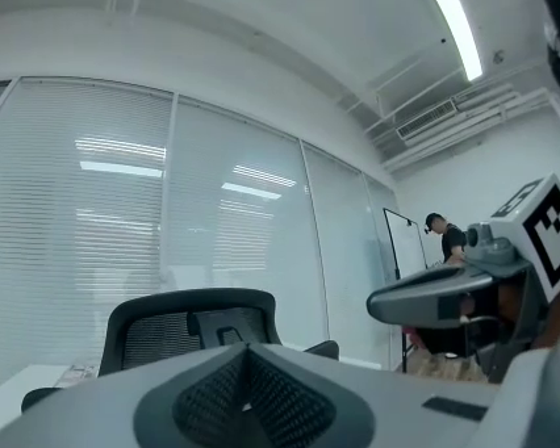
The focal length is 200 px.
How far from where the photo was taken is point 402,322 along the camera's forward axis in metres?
0.123

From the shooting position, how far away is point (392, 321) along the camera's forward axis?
127mm

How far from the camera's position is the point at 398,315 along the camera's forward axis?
124 mm

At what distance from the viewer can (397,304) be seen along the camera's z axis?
125 millimetres

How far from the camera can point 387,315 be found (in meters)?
0.130
